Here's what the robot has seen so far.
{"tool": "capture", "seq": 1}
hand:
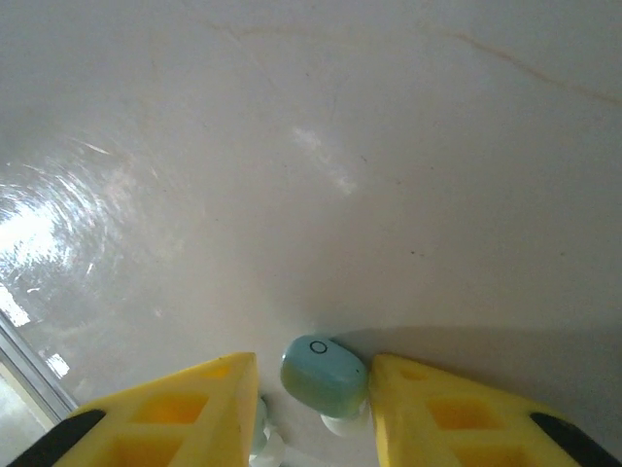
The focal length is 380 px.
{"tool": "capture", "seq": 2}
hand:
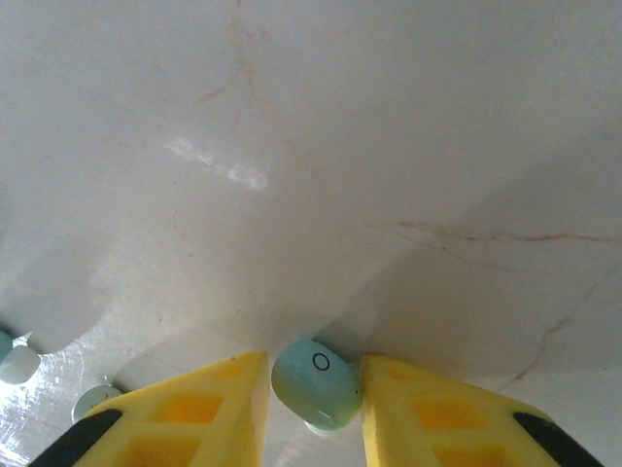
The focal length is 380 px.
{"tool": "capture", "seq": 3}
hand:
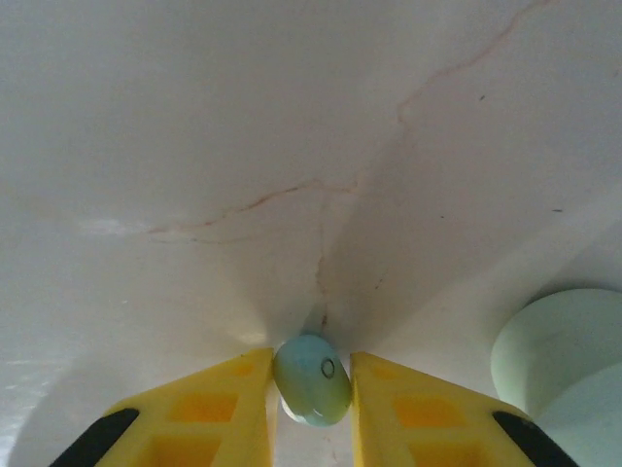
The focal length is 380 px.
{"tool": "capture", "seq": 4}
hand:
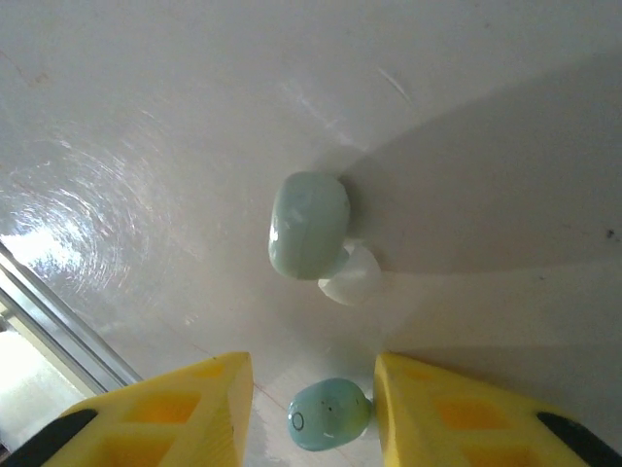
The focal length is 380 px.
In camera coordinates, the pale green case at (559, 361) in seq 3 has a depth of 7.5 cm.
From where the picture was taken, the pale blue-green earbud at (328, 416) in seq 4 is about 8.7 cm away.
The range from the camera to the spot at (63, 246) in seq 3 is 7.8 cm.
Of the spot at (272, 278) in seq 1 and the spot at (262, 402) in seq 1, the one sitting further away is the spot at (262, 402) in seq 1.
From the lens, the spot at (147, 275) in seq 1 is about 12.5 cm away.
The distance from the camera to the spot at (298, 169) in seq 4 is 7.6 cm.
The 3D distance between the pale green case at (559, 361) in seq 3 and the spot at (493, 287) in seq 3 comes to 1.9 cm.
